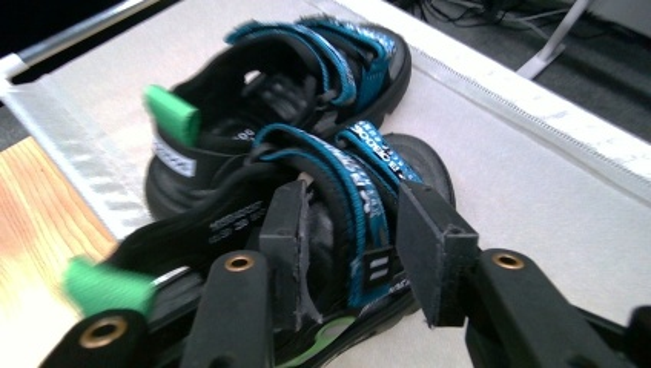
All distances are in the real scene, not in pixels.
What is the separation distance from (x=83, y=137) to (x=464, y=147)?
0.25 meters

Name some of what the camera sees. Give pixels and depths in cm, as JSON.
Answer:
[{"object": "grey metal-framed shelf", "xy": [536, 175], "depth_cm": 20.2}]

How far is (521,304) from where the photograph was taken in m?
0.06

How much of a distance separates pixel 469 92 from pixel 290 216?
199 mm

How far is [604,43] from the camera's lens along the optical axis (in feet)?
4.86

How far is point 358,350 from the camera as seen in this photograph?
16.1cm

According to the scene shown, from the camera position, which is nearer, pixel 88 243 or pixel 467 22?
pixel 88 243

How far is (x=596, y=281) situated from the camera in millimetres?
173

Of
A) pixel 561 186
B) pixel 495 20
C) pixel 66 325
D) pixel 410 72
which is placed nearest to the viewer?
pixel 561 186

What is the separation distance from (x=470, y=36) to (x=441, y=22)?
0.481 ft

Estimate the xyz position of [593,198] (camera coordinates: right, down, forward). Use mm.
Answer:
(157, 9, 194)

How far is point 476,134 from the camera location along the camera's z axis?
0.716 feet

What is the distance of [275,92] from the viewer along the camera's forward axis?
0.18 meters

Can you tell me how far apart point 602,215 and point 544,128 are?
0.201ft

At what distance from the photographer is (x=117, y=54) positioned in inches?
10.06

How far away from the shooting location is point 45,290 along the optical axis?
1.153ft

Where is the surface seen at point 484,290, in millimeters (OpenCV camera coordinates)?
(31, 21, 64)

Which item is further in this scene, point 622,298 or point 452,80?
point 452,80
